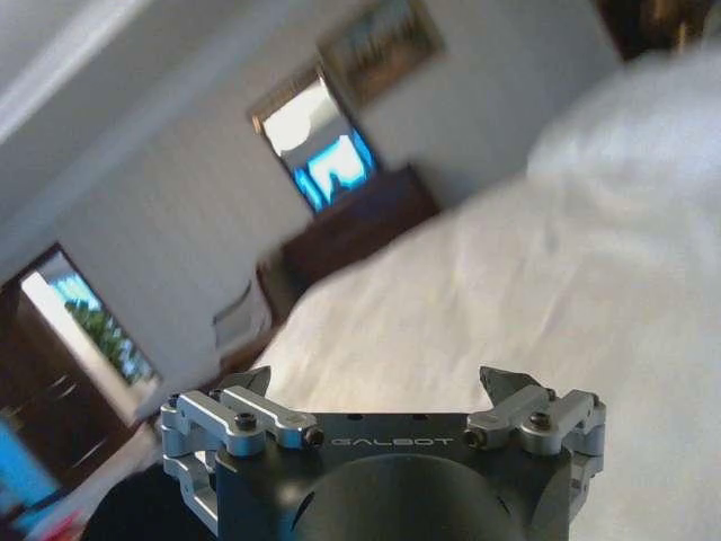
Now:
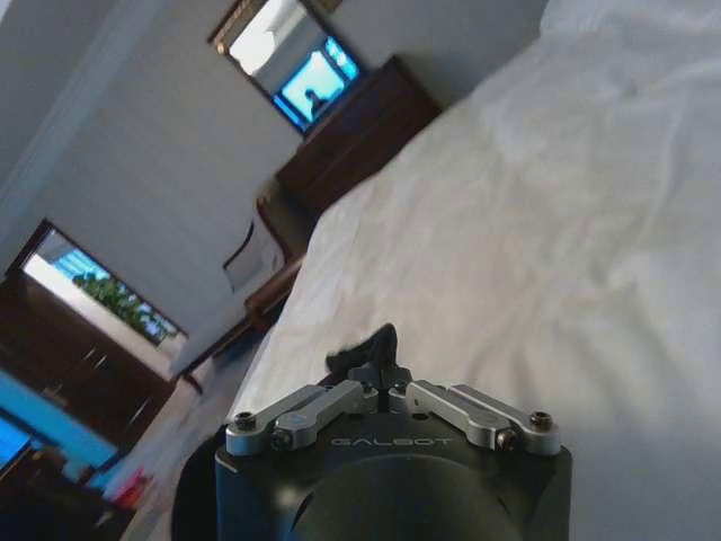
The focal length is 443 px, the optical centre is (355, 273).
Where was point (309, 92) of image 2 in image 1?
[332, 175]
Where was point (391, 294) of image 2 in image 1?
[334, 376]
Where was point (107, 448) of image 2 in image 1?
[49, 483]
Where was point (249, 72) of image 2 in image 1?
[278, 151]
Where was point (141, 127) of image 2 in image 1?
[168, 178]
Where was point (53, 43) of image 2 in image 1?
[111, 95]
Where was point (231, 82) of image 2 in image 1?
[259, 155]
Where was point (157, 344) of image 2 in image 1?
[129, 384]
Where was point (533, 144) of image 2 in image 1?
[476, 271]
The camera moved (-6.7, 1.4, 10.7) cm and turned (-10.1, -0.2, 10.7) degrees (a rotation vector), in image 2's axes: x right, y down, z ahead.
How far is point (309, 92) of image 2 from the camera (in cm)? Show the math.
In image 1: (332, 175)
Lens distortion: small
Without the rotation = (332, 175) rotated by (10.1, 0.2, -10.7) degrees = (306, 96)
Parallax in y = 96 - 92 = 4 px, too small to triangulate
Estimated depth ≈ 327.1 cm
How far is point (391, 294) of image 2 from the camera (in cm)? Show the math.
In image 1: (334, 376)
Lens distortion: small
Without the rotation = (334, 376) rotated by (10.1, 0.2, -10.7) degrees = (348, 298)
Parallax in x = 348 - 391 = -43 px
Pixels from centre = 348 - 355 = -7 px
Depth = (focal length × move right - pixels from centre × move ahead) / parallax = (443 × (-6.7) - (-7) × 10.7) / (-43) = (-2968.1 - (-74.9)) / (-43) = -2893.2 / (-43) = 67.3 cm
